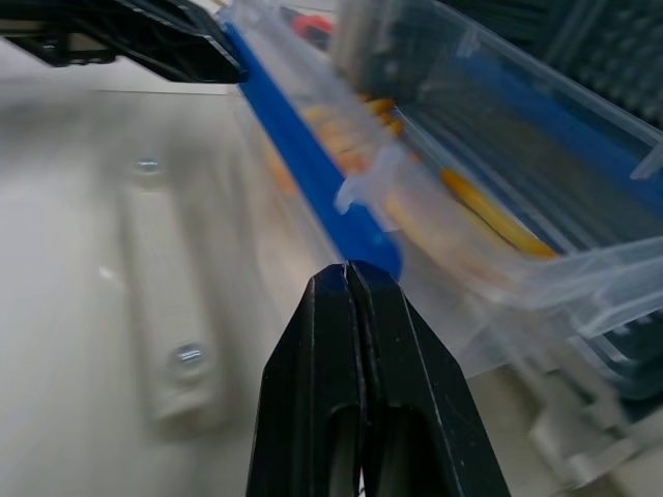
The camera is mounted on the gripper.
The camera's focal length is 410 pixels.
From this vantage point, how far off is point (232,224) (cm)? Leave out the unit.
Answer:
22.2
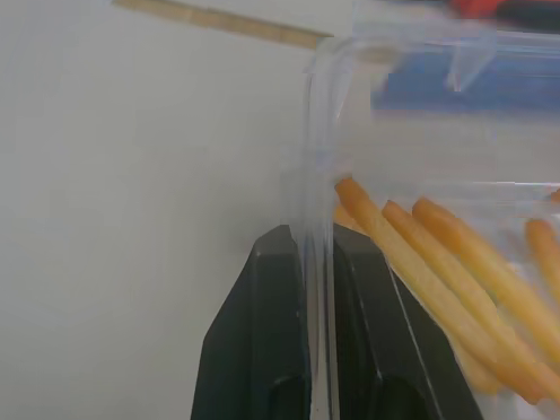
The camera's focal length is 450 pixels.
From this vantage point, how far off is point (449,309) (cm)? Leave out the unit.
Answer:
13.5
